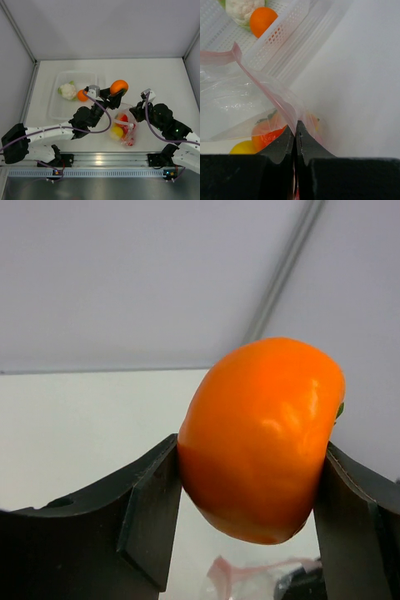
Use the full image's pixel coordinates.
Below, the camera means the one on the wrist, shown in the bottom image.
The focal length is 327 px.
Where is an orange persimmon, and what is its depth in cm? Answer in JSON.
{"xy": [260, 425], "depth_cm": 10.5}
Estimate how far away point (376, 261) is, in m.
0.648
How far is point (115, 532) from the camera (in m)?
0.077
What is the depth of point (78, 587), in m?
0.064
